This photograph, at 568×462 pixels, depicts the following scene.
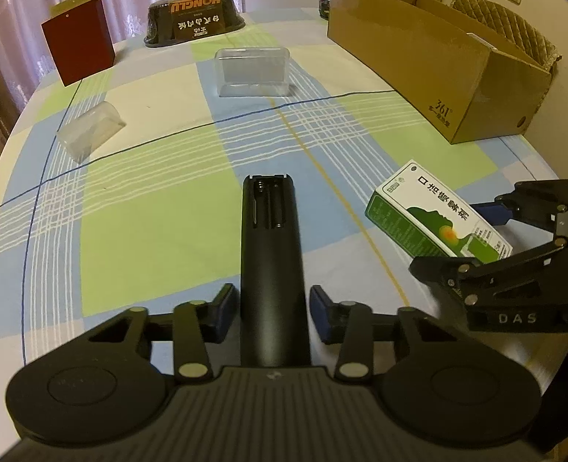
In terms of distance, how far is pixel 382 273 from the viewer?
0.590 feet

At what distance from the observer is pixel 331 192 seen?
0.217m

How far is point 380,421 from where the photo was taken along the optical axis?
4.4 centimetres

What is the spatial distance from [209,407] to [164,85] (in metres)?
0.380

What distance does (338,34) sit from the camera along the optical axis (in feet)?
1.272

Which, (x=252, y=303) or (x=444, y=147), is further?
(x=444, y=147)

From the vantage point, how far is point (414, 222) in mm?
168

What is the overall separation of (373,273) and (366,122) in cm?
17.6

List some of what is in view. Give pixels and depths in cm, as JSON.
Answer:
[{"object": "cardboard box", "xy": [438, 67], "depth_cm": 23.2}]

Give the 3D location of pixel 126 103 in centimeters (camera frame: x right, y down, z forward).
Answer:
(-20.5, -16.6, 28.8)

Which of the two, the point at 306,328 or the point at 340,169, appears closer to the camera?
the point at 306,328

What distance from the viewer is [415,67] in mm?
265

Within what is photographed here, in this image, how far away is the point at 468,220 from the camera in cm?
16.9

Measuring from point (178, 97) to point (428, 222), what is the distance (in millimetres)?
303

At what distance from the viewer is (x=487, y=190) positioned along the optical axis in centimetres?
23.0

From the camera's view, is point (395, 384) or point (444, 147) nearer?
point (395, 384)

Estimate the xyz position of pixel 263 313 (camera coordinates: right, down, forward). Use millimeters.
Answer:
(-11, 43, 140)

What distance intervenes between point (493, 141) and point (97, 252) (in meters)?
0.465
